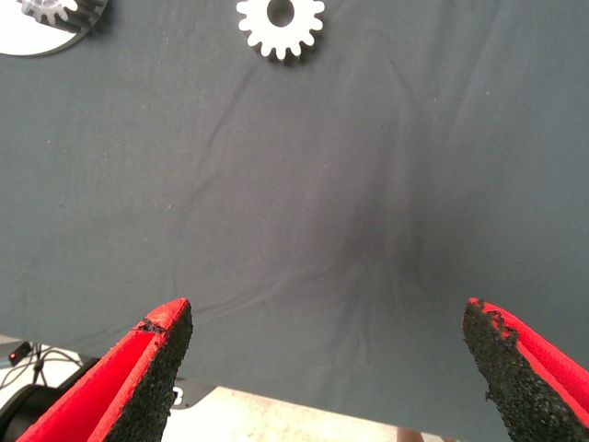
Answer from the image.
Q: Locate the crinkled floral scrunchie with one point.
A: I'd need a view that shows the crinkled floral scrunchie, and this one doesn't.
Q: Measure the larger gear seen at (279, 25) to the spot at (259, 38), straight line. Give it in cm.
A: 1.8 cm
